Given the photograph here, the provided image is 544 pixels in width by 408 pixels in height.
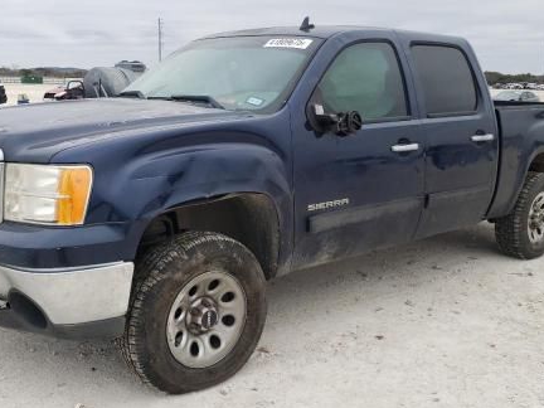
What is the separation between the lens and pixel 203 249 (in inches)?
135

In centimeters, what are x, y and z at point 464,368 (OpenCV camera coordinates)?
(111, 95, 394)

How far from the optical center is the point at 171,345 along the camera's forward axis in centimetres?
343

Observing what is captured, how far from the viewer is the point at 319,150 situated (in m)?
4.01

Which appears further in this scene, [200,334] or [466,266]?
[466,266]

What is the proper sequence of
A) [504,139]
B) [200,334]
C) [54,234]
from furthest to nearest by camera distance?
[504,139], [200,334], [54,234]

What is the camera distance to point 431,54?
16.7 feet

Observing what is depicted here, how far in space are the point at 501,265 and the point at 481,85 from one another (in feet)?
5.33

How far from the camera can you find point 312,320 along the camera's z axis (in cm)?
463

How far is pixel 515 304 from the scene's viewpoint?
506cm

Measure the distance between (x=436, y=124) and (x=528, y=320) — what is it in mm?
1499

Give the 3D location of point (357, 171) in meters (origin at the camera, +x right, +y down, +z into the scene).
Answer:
(0.52, -0.20, 4.23)

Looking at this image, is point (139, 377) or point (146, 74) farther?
point (146, 74)

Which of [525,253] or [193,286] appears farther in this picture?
[525,253]

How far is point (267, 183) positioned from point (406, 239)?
5.02 feet

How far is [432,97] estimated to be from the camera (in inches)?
195

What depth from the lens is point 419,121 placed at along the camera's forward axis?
4736 millimetres

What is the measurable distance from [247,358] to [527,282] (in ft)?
9.38

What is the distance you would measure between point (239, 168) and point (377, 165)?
1150 millimetres

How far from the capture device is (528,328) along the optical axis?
4.58m

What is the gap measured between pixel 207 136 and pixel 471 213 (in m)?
2.70

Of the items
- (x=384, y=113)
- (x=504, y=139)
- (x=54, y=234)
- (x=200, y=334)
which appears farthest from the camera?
(x=504, y=139)

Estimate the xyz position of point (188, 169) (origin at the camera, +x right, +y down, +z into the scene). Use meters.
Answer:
(-0.41, -0.17, 3.34)
